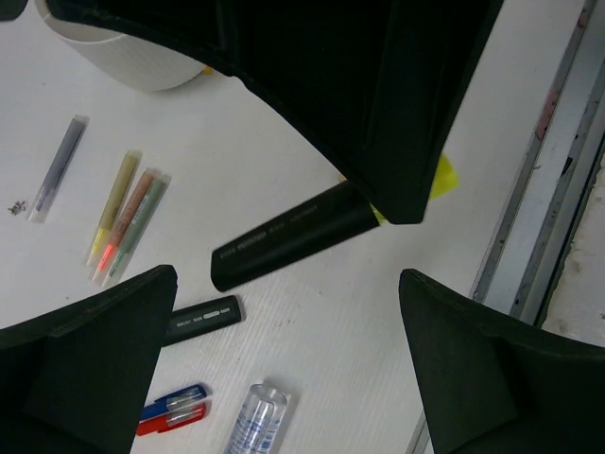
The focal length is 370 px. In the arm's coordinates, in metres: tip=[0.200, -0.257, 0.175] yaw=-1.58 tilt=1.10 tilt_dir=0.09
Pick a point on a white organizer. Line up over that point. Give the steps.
White organizer: pixel (143, 61)
Going straight down, the gripper lands at: (284, 274)
Offset right in the picture ≈ -0.143 m
Offset up in the picture ≈ 0.184 m
Picture right, in the arm's axes = (cos(yaw), sin(yaw)) = (cos(-1.58), sin(-1.58)) = (-0.009, -1.000)
Picture up, in the arm's axes = (-sin(yaw), cos(yaw)) = (1.000, -0.009)
Move = offset right · picture right + offset up · picture up = -0.143 · (-0.009, -1.000) + 0.184 · (1.000, -0.009) = (0.185, 0.141) m
Target = tip + move = (0.200, -0.257) + (0.185, 0.141) = (0.385, -0.116) m
Distance to move = √(0.185² + 0.141²) = 0.233 m
Already lined up (within 0.02 m)? 0.233 ≥ 0.02, so no
